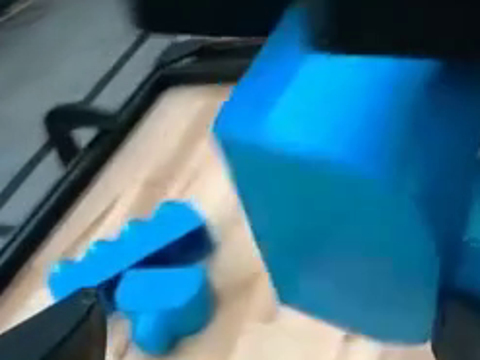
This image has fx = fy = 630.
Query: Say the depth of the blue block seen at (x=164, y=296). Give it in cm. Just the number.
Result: 45.3
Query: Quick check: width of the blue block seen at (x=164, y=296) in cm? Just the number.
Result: 6.1
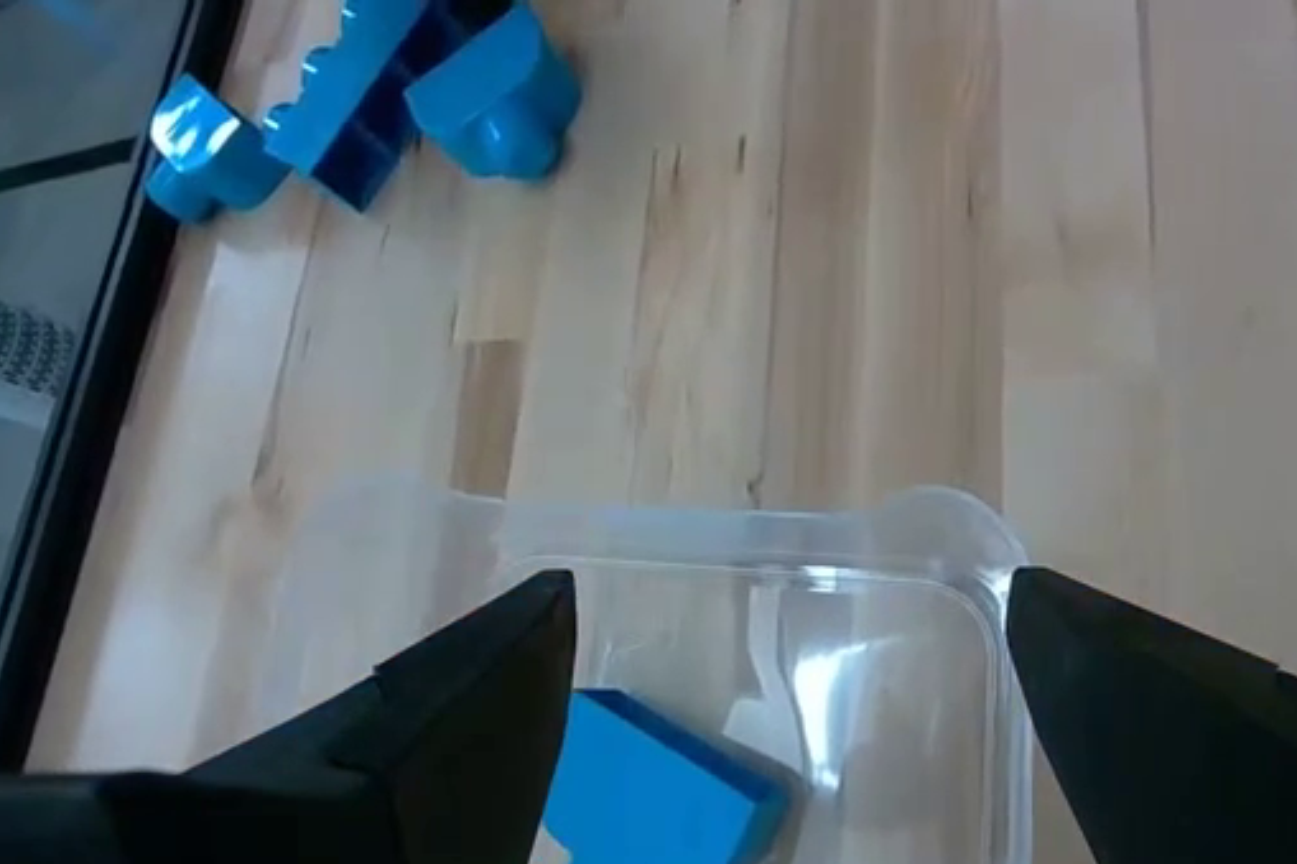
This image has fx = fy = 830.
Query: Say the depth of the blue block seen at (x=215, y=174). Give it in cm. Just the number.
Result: 38.4
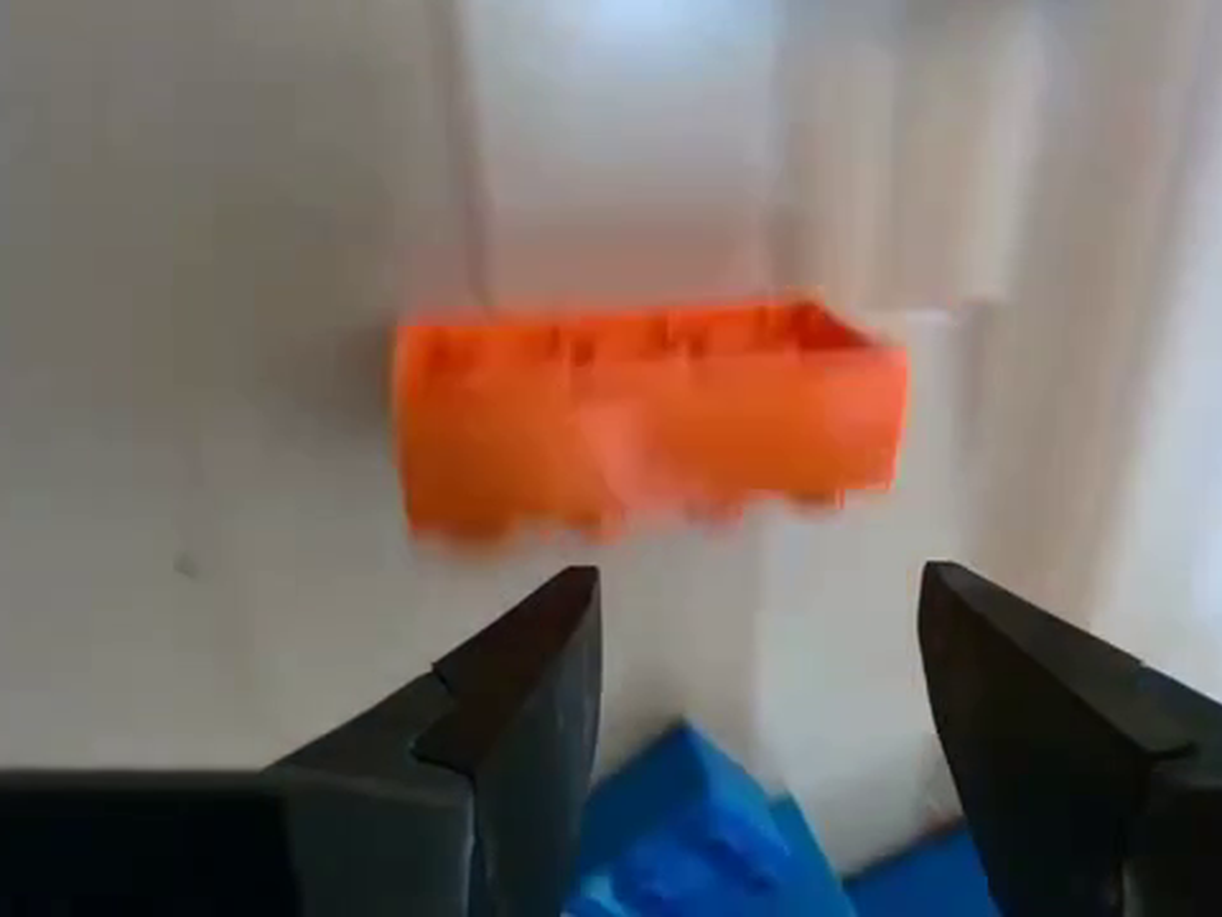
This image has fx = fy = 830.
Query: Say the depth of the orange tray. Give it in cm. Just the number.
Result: 10.3
